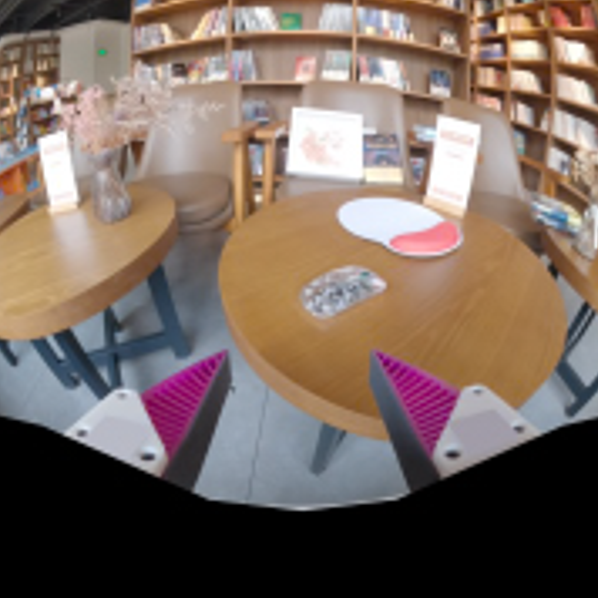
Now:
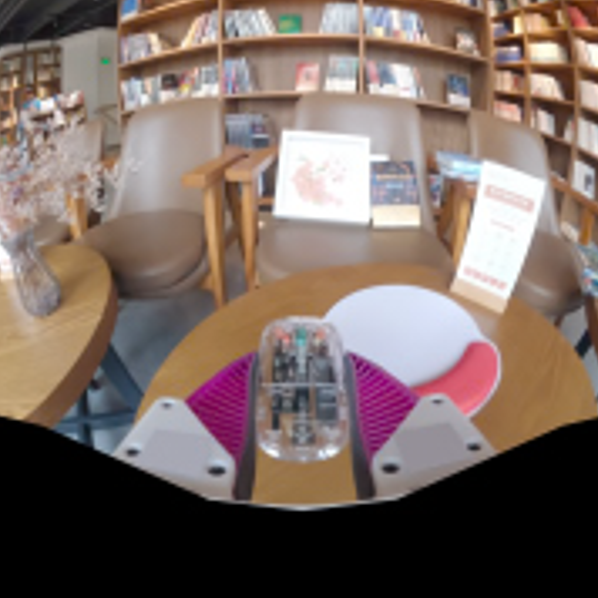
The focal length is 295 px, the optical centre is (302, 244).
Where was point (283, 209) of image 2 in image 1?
[294, 168]
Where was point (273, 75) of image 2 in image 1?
[275, 66]
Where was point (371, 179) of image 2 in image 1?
[363, 147]
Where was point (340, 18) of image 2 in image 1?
[336, 17]
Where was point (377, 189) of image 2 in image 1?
[368, 155]
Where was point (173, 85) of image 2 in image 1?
[182, 72]
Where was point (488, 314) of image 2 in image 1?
[452, 217]
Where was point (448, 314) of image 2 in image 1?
[422, 212]
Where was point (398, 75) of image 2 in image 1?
[386, 69]
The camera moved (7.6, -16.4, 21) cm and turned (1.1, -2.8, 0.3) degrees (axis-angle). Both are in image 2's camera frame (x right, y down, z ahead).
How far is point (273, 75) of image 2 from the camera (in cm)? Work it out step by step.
In image 1: (275, 66)
Lens distortion: too large to triangulate
Depth by eye ≈ 184.7 cm
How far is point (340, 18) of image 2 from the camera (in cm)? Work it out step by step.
In image 1: (336, 17)
Lens distortion: too large to triangulate
Depth by eye ≈ 139.5 cm
